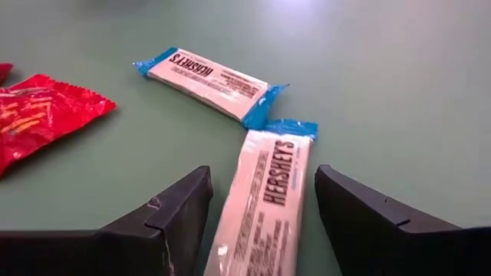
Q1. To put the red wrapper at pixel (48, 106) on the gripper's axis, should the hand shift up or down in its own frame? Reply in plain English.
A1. In the gripper's frame, the vertical direction toward the red wrapper at pixel (48, 106) is up.

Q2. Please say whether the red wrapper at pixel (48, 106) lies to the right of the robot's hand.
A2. No

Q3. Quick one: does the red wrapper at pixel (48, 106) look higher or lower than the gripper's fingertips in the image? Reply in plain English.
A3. In the image, the red wrapper at pixel (48, 106) appears higher than the gripper's fingertips.

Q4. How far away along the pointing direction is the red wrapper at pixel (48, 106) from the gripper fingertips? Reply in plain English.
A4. Along where the gripper points, the separation between its tips and the red wrapper at pixel (48, 106) is 3.7 centimetres.

